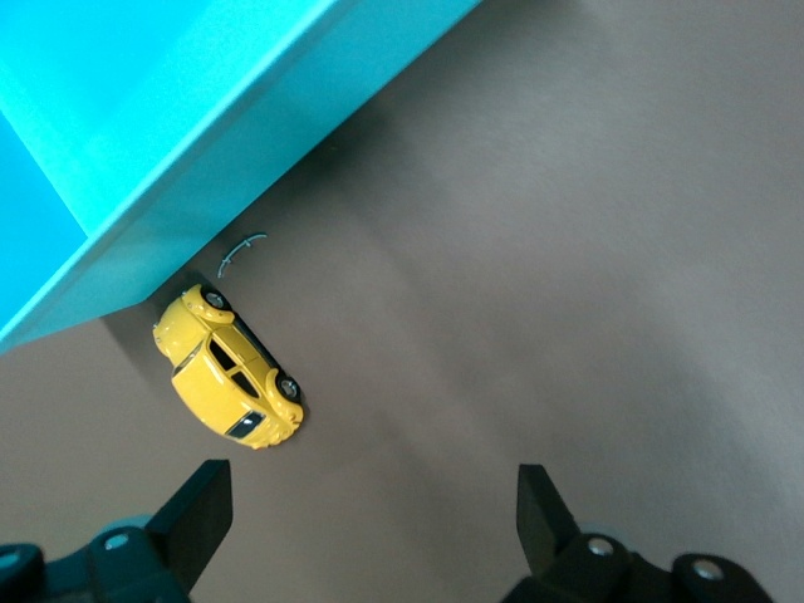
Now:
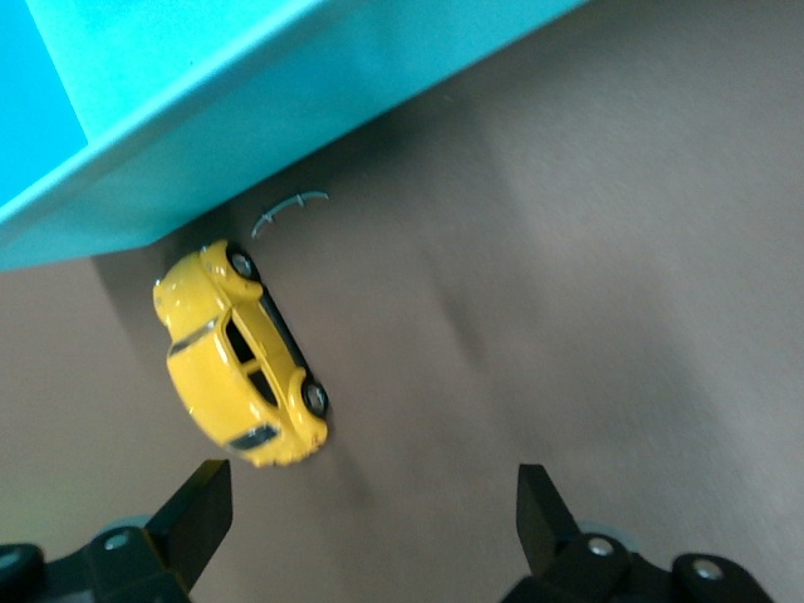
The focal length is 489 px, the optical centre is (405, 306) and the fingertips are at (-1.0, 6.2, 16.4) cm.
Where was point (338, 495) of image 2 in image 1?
[323, 461]
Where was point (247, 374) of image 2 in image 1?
[231, 376]
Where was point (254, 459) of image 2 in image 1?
[251, 442]
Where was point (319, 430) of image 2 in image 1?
[296, 411]
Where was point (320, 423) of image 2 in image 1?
[296, 407]
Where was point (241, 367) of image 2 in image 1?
[226, 373]
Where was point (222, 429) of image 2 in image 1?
[222, 423]
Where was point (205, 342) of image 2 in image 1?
[196, 359]
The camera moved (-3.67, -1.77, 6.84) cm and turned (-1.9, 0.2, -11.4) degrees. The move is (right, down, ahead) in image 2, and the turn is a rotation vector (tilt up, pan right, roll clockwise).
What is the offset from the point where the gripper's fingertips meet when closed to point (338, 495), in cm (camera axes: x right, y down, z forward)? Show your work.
Match in image 1: (323, 461)
Lens distortion: small
Corrected for the turn = (323, 461) rotated by (1.9, -0.2, 11.4) degrees = (295, 424)
Parallax in y = 424 − 495 = -71 px
Pixels from centre = 424 − 306 = 118 px
Depth = (focal length × move down − pixels from centre × move ahead) / parallax = (489 × (-1.77) − 118 × 6.84) / (-71) = (-865.53 − 807.12) / (-71) = -1672.65 / (-71) = 23.6 cm
Right of the camera = (x − centre x) × depth / focal length = (338 − 405) × 23.6 / 489 = -3.2 cm
Down from the camera = (y − centre y) × depth / focal length = (495 − 306) × 23.6 / 489 = 9.1 cm
From the fingertips = (right, down, depth) − fingertips = (-3.2, 9.1, 23.6) − (-1.0, 6.2, 16.4) = (-2.2, 2.9, 7.2) cm
Is that point where the fingertips would close? no
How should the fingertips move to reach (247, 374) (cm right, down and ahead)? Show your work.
Match in image 1: (231, 376)
Lens distortion: small
Corrected for the turn = (231, 376) rotated by (1.9, -0.2, 11.4) degrees = (221, 324)
Parallax in y = 324 − 374 = -50 px
Pixels from centre = 324 − 306 = 18 px
Depth = (focal length × move down − pixels from centre × move ahead) / parallax = (489 × (-1.77) − 18 × 6.84) / (-50) = (-865.53 − 123.12) / (-50) = -988.65 / (-50) = 19.8 cm
Right of the camera = (x − centre x) × depth / focal length = (247 − 405) × 19.8 / 489 = -6.4 cm
Down from the camera = (y − centre y) × depth / focal length = (374 − 306) × 19.8 / 489 = 2.8 cm
From the fingertips = (right, down, depth) − fingertips = (-6.4, 2.8, 19.8) − (-1.0, 6.2, 16.4) = (-5.4, -3.4, 3.4) cm
Is that point where the fingertips would close? no
